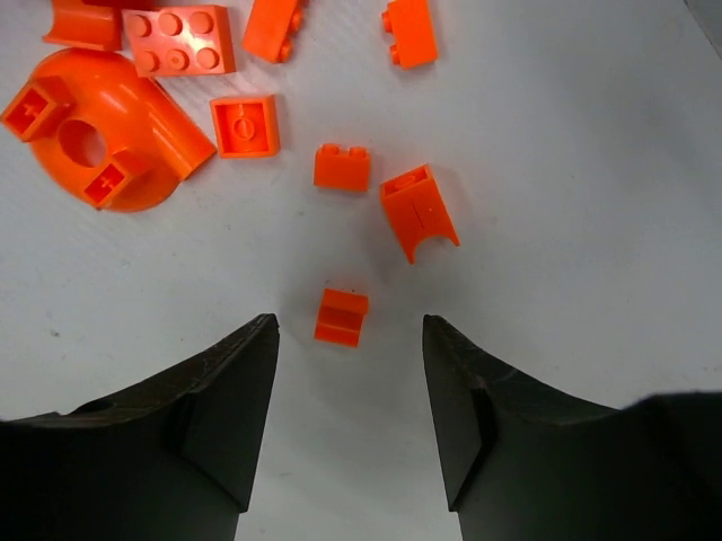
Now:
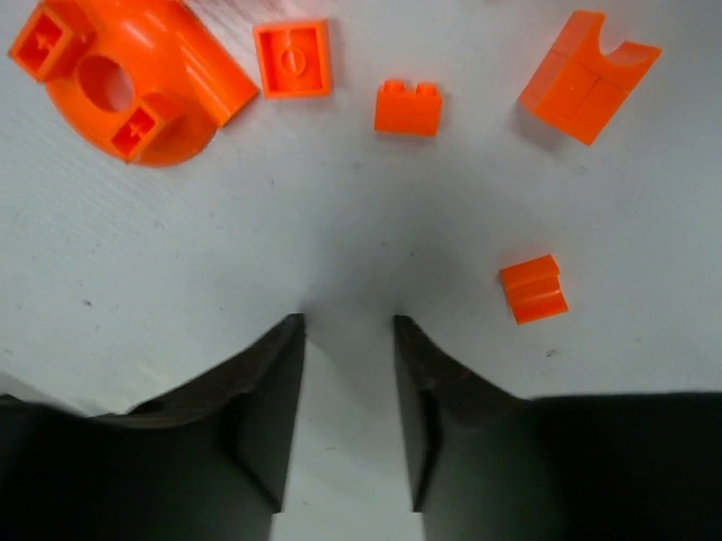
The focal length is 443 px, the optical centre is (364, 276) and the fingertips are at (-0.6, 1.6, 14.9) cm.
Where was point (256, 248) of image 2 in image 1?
[214, 284]
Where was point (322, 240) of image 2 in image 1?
[272, 277]
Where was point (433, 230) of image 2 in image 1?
[370, 269]
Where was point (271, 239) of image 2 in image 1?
[227, 276]
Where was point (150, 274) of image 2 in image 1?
[116, 307]
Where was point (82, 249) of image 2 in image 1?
[54, 284]
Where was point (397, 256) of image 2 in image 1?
[340, 291]
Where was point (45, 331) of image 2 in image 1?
[12, 361]
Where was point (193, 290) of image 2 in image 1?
[156, 322]
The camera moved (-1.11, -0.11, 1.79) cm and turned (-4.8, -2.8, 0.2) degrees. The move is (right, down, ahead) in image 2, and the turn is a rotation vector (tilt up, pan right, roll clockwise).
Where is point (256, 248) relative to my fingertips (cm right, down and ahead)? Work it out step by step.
Same point in image 1: (214, 284)
Lens distortion: small
Corrected for the turn = (214, 284) rotated by (4.8, 2.8, -0.2) degrees = (237, 247)
Parallax in x = 237 - 256 = -19 px
Pixels from centre = 237 - 364 = -127 px
Depth = (focal length * move right - pixels from centre * move ahead) / parallax = (443 * (-1.11) - (-127) * 1.79) / (-19) = (-491.73 - (-227.33)) / (-19) = -264.4 / (-19) = 13.9 cm
Right of the camera = (x - centre x) * depth / focal length = (256 - 364) * 13.9 / 443 = -3.4 cm
Down from the camera = (y - centre y) * depth / focal length = (248 - 276) * 13.9 / 443 = -0.9 cm
From the fingertips = (right, down, depth) - fingertips = (-3.4, -0.9, 13.9) - (-0.6, 1.6, 14.9) = (-2.8, -2.5, -1.0) cm
Between the fingers? no
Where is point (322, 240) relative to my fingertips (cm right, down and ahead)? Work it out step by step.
Same point in image 1: (272, 277)
Lens distortion: small
Corrected for the turn = (272, 277) rotated by (4.8, 2.8, -0.2) degrees = (294, 240)
Parallax in x = 294 - 322 = -28 px
Pixels from centre = 294 - 364 = -70 px
Depth = (focal length * move right - pixels from centre * move ahead) / parallax = (443 * (-1.11) - (-70) * 1.79) / (-28) = (-491.73 - (-125.3)) / (-28) = -366.43 / (-28) = 13.1 cm
Right of the camera = (x - centre x) * depth / focal length = (322 - 364) * 13.1 / 443 = -1.2 cm
Down from the camera = (y - centre y) * depth / focal length = (240 - 276) * 13.1 / 443 = -1.1 cm
From the fingertips = (right, down, depth) - fingertips = (-1.2, -1.1, 13.1) - (-0.6, 1.6, 14.9) = (-0.6, -2.7, -1.8) cm
Between the fingers? no
